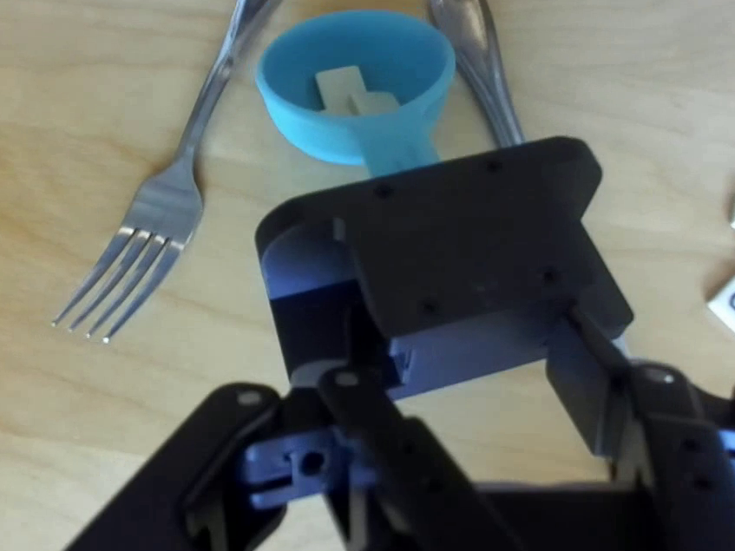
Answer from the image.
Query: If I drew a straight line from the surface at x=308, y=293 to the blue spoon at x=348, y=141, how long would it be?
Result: ~2.6 inches
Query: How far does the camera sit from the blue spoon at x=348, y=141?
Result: Close to 8.2 inches.
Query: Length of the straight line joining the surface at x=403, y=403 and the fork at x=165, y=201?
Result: roughly 4.7 inches
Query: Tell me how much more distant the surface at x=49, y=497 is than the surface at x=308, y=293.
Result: About 1.7 inches.
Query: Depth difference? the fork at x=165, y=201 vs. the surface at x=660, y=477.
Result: Roughly 6.0 inches.
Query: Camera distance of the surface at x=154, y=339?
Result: Around 9.0 inches.
